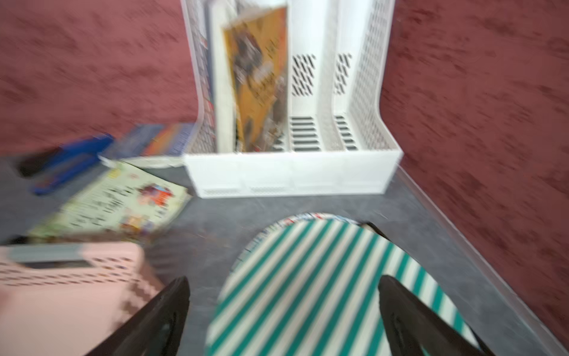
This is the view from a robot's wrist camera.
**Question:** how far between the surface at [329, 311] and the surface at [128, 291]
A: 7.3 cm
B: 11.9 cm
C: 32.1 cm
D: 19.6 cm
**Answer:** D: 19.6 cm

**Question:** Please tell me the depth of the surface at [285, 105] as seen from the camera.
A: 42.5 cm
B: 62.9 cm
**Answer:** A: 42.5 cm

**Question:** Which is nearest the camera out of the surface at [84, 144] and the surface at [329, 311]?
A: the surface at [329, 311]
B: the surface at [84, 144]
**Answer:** A: the surface at [329, 311]

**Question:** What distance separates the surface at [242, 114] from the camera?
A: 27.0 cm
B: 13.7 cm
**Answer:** A: 27.0 cm

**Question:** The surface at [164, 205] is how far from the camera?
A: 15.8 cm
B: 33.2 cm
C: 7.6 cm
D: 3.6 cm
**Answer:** B: 33.2 cm

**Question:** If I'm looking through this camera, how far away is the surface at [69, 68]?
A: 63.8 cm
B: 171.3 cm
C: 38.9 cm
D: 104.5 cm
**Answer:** C: 38.9 cm

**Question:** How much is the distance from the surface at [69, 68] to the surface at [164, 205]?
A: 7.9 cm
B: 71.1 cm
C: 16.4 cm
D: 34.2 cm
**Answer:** D: 34.2 cm

